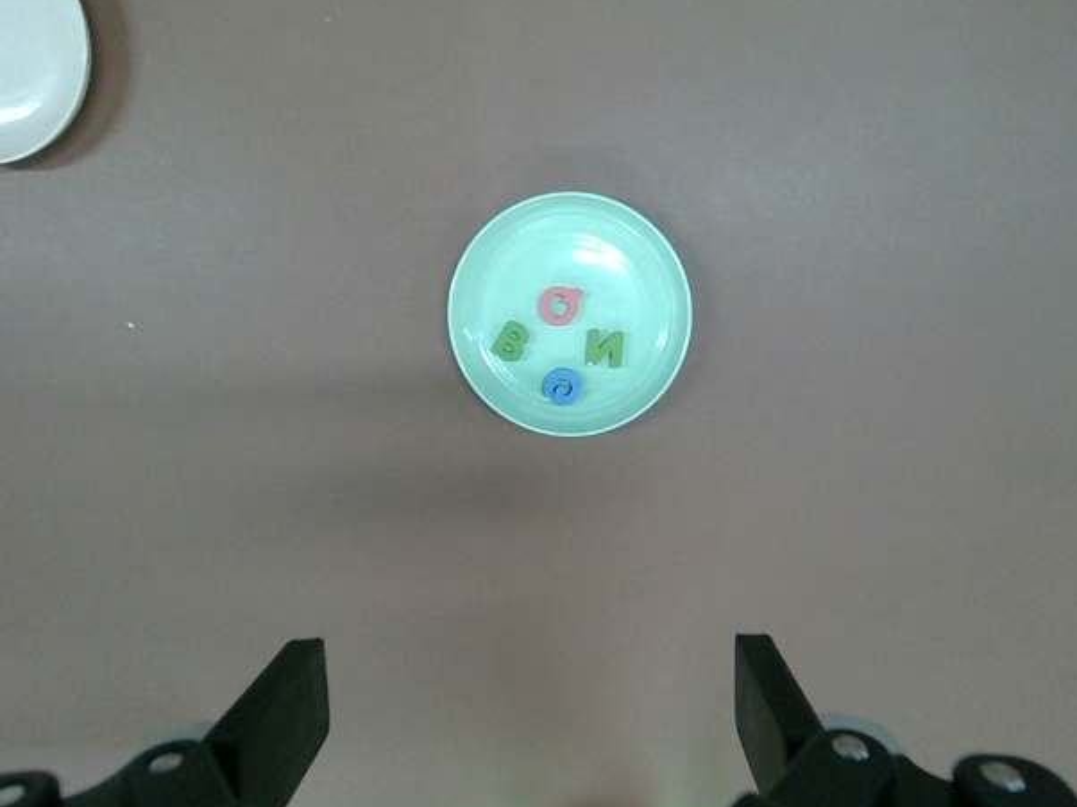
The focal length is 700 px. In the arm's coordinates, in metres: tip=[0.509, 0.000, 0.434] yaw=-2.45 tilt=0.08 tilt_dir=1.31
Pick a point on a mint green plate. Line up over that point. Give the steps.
Mint green plate: pixel (569, 299)
Where the gripper would land: (593, 382)
Offset right in the picture ≈ -0.019 m
Offset up in the picture ≈ 0.070 m
Picture right, in the arm's axes = (cos(yaw), sin(yaw)) = (cos(-2.45), sin(-2.45)) = (-0.770, -0.638)
Picture up, in the arm's axes = (-sin(yaw), cos(yaw)) = (0.638, -0.770)
Move = offset right × picture right + offset up × picture up = -0.019 × (-0.770, -0.638) + 0.070 × (0.638, -0.770) = (0.059, -0.042) m
Target = tip + move = (0.509, 0.000) + (0.059, -0.042) = (0.568, -0.042) m
Distance to move = √(0.059² + (-0.042)²) = 0.072 m
Lined up before moving (within 0.02 m)? 0.072 ≥ 0.02, so no
